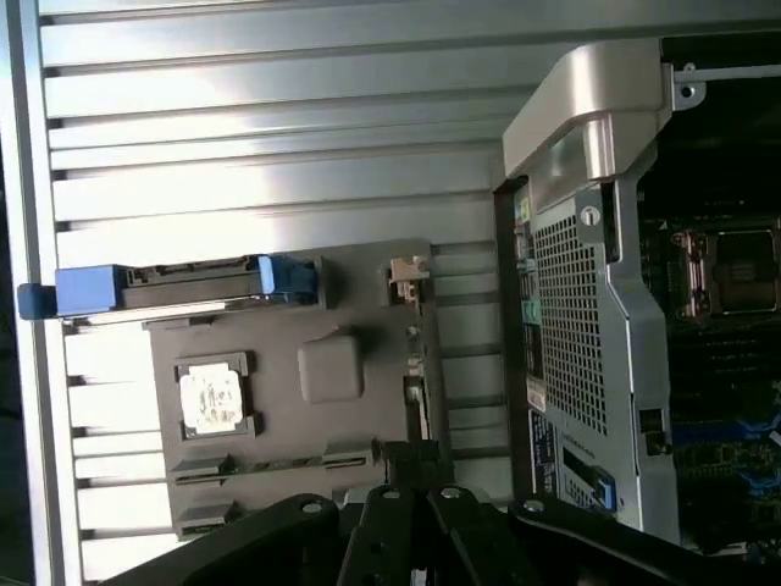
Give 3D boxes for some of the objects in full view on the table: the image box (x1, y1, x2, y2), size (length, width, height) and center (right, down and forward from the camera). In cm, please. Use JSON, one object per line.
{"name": "silver computer case", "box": [504, 40, 680, 542], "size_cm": [24.3, 4.6, 16.8], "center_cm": [10.6, 1.6, 28.6]}

